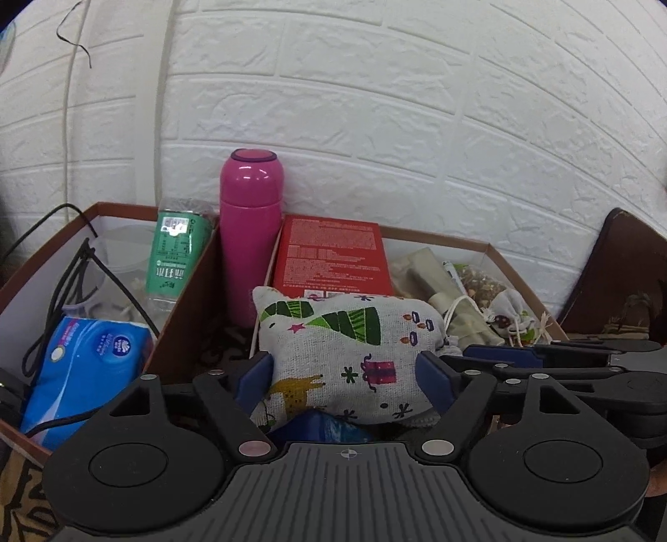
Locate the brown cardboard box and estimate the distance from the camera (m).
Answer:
[512,278], 0.325 m

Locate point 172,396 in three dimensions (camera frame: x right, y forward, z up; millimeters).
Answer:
(-55, 83, -36)

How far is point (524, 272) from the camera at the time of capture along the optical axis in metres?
0.42

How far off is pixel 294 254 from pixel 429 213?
0.18 m

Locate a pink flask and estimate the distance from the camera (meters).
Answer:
(249, 234), 0.285 meters

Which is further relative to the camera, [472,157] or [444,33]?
[472,157]

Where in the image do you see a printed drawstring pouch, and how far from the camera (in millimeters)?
(345, 345), 160 millimeters

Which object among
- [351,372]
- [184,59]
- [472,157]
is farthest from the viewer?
[472,157]

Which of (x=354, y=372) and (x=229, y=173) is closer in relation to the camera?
(x=354, y=372)

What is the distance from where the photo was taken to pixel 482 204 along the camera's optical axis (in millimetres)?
355

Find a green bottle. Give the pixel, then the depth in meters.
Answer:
(174, 255), 0.251 meters

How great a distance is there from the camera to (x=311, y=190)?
333mm

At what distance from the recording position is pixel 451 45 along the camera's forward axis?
246 millimetres

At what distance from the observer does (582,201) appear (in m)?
0.36

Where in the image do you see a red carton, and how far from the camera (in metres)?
(333, 258), 0.278 metres

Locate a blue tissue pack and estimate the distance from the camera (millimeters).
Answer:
[91,354], 178 millimeters

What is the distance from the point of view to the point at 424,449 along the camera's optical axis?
0.06 m

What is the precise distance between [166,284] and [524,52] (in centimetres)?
46.1

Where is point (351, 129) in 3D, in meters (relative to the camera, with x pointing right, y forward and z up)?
(0.005, 0.299, 0.161)

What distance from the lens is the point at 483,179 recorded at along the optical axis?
1.107 ft

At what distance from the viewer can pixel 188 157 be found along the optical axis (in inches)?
11.58

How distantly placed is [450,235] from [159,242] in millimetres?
327

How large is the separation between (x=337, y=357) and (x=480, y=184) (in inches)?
11.68
